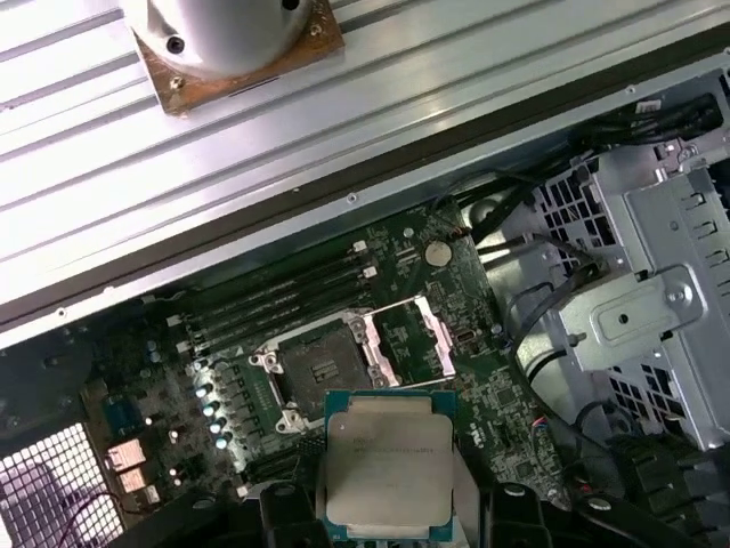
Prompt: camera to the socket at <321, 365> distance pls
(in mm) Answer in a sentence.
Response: From the viewpoint of this photo, the socket at <321, 365> is 346 mm away.

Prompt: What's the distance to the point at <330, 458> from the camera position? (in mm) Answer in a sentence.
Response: The distance between the lens and the point at <330, 458> is 153 mm.

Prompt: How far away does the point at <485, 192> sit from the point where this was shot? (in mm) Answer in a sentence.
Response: Measured from the camera, the point at <485, 192> is 369 mm away.

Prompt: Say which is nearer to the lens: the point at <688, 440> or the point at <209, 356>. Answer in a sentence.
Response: Of the point at <209, 356> and the point at <688, 440>, the one nearer the lens is the point at <688, 440>.

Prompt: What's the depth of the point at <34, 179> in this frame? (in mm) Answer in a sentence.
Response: The distance between the lens and the point at <34, 179> is 369 mm.

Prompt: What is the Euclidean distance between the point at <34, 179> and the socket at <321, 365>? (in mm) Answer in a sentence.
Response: The Euclidean distance from the point at <34, 179> to the socket at <321, 365> measures 282 mm.

